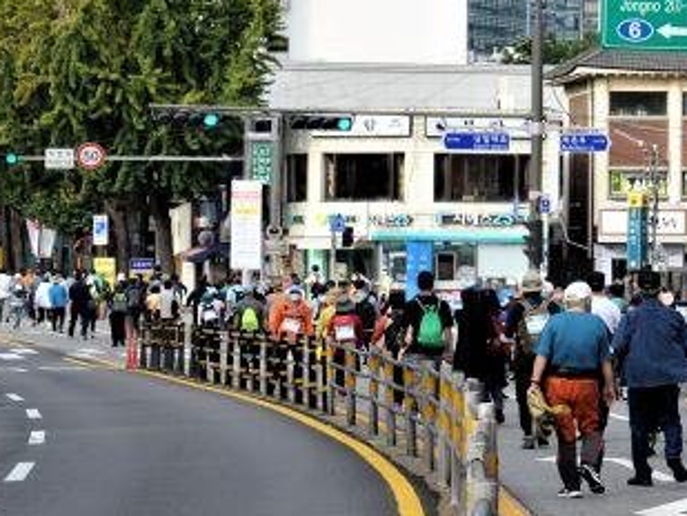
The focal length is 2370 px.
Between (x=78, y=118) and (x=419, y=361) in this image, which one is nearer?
(x=419, y=361)

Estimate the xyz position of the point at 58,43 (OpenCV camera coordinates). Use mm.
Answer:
(-8739, -6599, 73333)

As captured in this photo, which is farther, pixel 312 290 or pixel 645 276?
pixel 312 290

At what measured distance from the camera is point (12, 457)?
24368mm

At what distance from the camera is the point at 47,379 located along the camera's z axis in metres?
43.8

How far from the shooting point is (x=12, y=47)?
255 feet

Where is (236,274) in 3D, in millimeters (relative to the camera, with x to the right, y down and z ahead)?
(-3178, 495, 71081)

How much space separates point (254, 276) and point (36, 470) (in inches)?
1212

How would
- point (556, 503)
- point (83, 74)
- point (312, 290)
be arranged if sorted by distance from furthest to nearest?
point (83, 74)
point (312, 290)
point (556, 503)

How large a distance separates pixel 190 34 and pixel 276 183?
775 inches

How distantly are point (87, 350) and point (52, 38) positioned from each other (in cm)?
1735

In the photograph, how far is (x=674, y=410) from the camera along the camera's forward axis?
19.7 metres

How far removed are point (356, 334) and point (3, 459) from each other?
8.39m

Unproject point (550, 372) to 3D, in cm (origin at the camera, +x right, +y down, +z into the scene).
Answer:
(162, 90, 1853)

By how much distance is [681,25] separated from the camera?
32.5m

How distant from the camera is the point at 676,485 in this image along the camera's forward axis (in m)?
19.6

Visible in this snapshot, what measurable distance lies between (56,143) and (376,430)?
158 feet

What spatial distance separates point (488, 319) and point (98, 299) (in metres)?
53.7

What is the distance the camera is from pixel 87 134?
7335 centimetres

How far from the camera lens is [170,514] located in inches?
701

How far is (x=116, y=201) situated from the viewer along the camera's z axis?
247ft

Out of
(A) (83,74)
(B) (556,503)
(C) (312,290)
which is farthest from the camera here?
(A) (83,74)

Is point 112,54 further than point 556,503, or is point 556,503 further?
point 112,54
